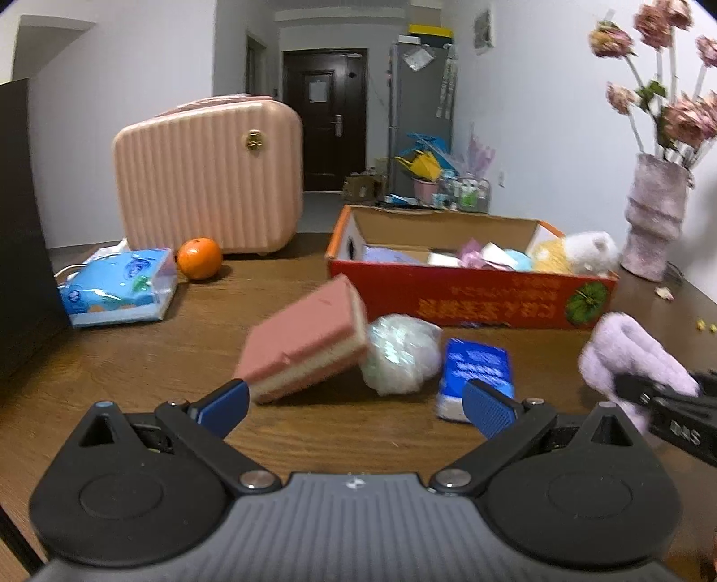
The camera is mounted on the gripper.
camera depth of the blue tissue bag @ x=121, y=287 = 311 mm.
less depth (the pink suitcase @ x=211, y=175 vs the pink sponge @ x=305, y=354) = The pink sponge.
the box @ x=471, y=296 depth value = 319 mm.
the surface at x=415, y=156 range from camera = 2584 mm.
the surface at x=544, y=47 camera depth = 994 mm.
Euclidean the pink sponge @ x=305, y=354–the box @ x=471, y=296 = 182 mm.
